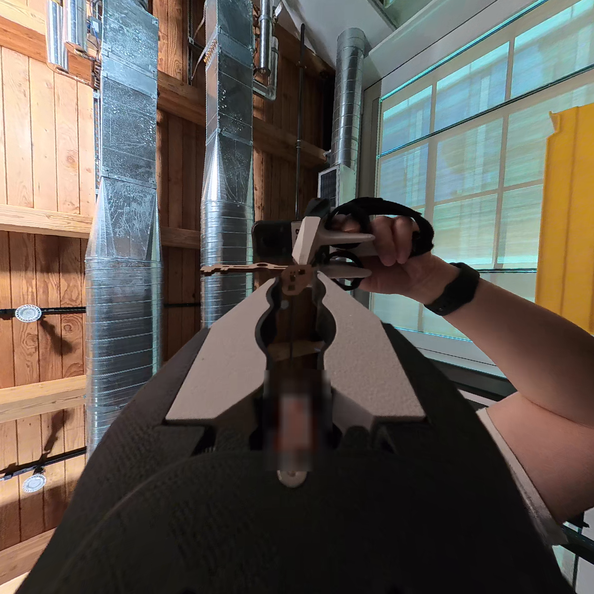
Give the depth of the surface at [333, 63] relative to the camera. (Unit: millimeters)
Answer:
3144 millimeters
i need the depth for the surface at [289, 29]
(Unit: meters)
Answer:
2.805 meters
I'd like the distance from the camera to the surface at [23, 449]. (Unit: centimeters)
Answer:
192.5 centimeters
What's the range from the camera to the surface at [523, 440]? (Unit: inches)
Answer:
10.8 inches
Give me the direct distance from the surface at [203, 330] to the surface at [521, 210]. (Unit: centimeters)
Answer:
309.2 centimeters
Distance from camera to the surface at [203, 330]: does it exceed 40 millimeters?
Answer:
yep
